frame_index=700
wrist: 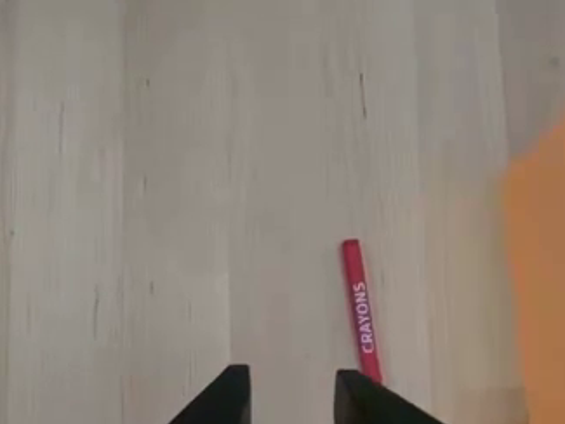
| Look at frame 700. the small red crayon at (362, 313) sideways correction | Right by 4.7cm |
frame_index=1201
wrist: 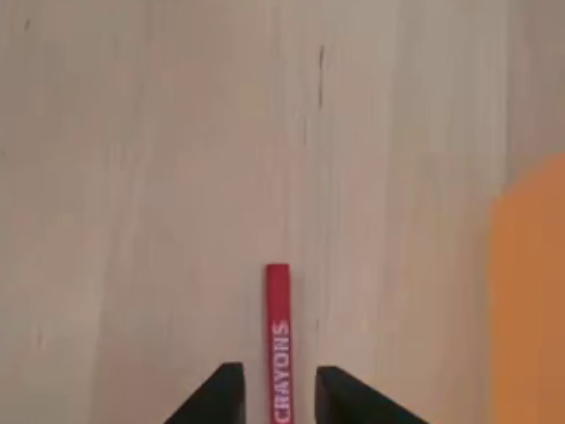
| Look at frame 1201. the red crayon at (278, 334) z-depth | 18.7cm |
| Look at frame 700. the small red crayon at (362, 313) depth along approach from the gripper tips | 14.3cm |
